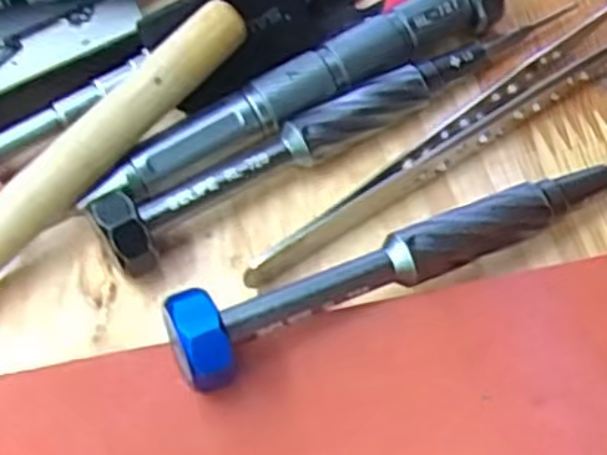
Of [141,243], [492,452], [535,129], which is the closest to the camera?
[492,452]

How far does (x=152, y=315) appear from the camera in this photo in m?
0.179

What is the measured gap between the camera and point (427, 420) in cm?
15.4

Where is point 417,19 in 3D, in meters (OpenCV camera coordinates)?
(0.027, -0.049, 0.200)

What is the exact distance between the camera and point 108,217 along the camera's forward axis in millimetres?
170

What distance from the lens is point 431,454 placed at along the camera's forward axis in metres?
0.150

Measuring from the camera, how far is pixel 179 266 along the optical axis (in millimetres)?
184

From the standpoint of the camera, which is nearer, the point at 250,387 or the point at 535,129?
the point at 250,387

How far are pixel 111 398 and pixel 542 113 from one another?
0.114m

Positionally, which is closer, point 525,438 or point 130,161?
point 525,438

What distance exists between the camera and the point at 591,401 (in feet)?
0.505

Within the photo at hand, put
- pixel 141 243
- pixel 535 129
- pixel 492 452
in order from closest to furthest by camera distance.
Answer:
pixel 492 452
pixel 141 243
pixel 535 129

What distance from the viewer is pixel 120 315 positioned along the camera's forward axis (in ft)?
0.589

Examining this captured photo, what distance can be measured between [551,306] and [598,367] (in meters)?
0.015

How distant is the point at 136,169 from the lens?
0.607 ft

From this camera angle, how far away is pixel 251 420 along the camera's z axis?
0.157 meters

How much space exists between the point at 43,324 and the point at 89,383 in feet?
0.074

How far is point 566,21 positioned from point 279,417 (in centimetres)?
12.7

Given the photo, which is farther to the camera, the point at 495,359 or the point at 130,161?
the point at 130,161

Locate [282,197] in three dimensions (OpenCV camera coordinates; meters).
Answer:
(-0.004, -0.007, 0.192)

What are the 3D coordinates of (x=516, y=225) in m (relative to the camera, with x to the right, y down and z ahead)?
(0.043, 0.000, 0.170)
